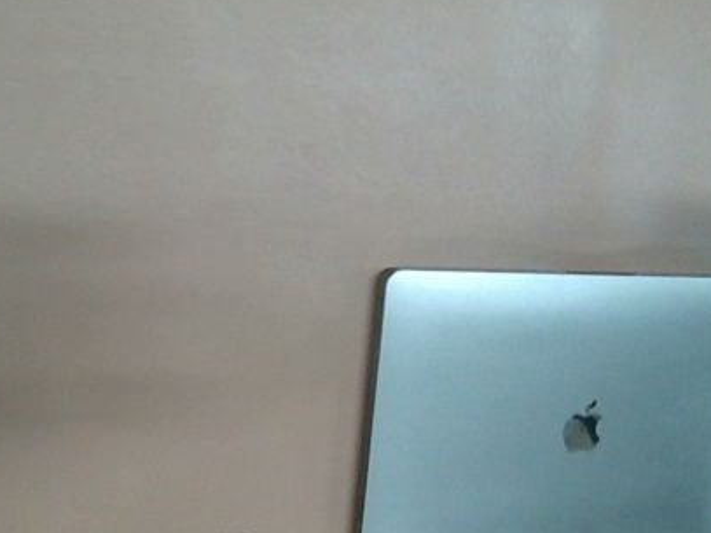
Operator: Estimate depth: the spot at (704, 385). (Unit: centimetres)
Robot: 51.0 centimetres
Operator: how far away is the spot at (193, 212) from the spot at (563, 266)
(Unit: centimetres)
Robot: 24.3 centimetres
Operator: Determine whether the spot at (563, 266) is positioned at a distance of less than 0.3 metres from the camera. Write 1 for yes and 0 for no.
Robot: 0
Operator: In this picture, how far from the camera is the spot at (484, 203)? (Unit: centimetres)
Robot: 43.3 centimetres
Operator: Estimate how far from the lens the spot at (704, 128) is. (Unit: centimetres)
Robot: 47.5 centimetres
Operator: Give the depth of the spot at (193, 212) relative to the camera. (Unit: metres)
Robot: 0.375 metres
